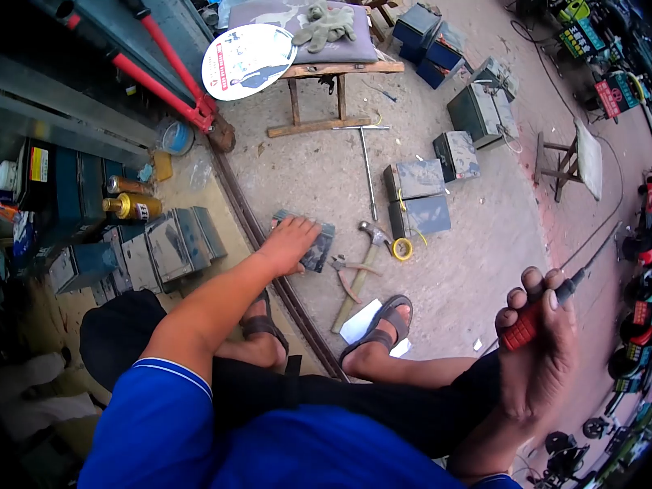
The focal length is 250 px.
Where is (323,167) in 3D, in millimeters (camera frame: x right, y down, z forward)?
(-7, -221, 698)

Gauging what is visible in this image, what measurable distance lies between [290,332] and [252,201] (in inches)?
15.22

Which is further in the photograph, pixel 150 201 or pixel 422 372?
pixel 150 201

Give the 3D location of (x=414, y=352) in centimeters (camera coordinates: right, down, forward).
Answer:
(28.7, 35.5, 73.3)

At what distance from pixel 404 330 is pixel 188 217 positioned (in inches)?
26.06

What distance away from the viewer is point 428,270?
751 millimetres

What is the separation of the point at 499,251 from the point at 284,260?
2.502 ft

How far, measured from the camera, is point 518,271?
0.771 m

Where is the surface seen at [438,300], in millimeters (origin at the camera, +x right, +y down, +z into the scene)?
(373, 190, 763)

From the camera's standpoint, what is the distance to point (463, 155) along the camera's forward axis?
0.642 metres

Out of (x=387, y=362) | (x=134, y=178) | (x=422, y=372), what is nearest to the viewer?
(x=422, y=372)

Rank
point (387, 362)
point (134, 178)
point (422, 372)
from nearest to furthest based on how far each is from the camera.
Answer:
1. point (422, 372)
2. point (387, 362)
3. point (134, 178)

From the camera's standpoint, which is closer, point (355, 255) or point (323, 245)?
point (323, 245)

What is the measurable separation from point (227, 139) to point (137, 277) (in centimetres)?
43.3

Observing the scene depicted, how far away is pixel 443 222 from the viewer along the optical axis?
25.20 inches

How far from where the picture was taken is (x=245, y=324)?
23.80 inches

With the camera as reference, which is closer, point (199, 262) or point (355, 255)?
point (199, 262)

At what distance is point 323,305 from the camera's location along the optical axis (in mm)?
703

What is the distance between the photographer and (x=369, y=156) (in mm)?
716

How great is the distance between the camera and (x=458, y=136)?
2.084ft

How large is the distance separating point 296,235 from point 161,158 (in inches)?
21.56

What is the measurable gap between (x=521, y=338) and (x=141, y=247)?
698 millimetres

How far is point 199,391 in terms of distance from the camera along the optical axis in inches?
7.46
